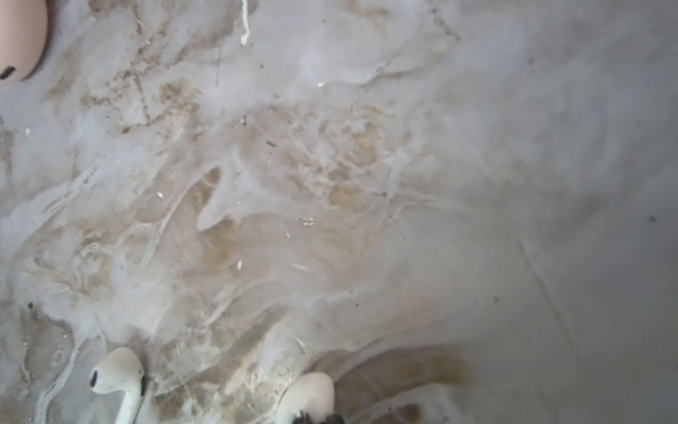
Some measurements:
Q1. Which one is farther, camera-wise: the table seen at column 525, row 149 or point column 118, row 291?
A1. point column 118, row 291

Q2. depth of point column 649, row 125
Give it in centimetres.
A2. 8.6cm

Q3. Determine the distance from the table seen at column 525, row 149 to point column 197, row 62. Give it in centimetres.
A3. 10.6cm

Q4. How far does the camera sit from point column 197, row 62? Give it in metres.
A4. 0.120m

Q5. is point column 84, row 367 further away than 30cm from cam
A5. no

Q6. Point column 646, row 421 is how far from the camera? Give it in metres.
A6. 0.083m

